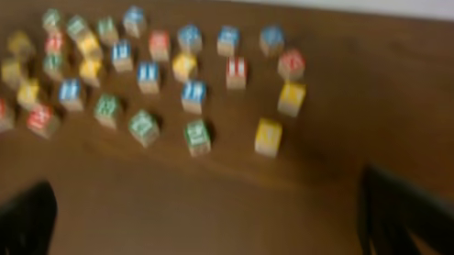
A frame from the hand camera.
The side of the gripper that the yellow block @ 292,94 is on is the right.
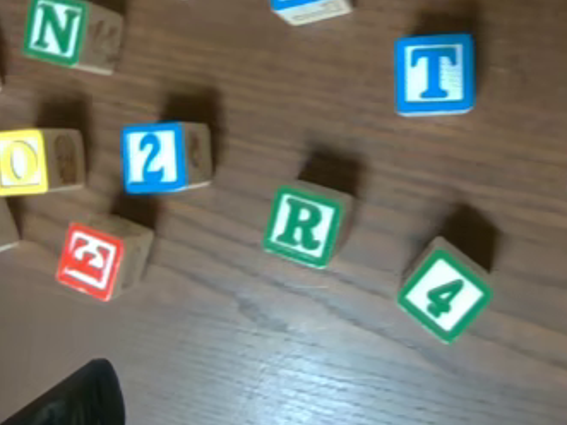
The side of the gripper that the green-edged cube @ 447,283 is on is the right.
